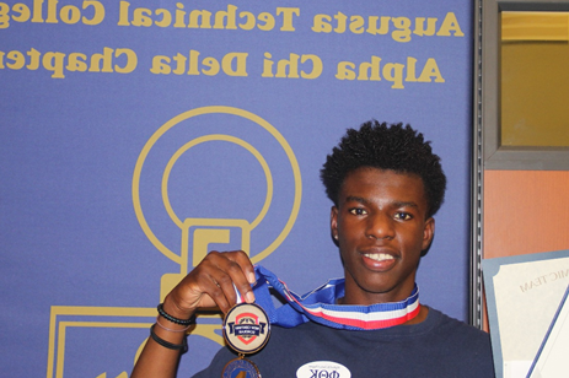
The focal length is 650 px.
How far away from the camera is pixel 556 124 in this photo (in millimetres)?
3026

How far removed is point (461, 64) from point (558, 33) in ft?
4.35

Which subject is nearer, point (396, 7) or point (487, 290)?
point (487, 290)

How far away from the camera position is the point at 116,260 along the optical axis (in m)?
2.14

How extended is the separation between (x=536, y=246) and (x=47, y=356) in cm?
161

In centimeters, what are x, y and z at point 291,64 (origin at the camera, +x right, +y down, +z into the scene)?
(3, -41, 217)

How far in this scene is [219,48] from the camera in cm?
219

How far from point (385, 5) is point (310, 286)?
965mm

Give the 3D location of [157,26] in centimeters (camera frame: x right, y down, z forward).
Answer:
(-42, -54, 221)

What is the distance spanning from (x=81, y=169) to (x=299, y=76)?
0.78 m

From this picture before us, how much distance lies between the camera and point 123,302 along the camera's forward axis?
6.98ft

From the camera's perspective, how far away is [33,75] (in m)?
2.22

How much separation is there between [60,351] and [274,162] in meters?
0.91

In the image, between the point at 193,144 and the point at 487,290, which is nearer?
the point at 487,290

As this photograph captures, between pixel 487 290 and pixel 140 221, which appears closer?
pixel 487 290

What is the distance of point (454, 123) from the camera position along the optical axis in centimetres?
212

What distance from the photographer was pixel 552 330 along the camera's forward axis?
1645 millimetres

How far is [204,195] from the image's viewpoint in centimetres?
215

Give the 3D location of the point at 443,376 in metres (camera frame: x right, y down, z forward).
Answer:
(0.42, 0.50, 1.70)

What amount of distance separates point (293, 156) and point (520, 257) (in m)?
0.80

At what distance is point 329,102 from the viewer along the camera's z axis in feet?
7.07
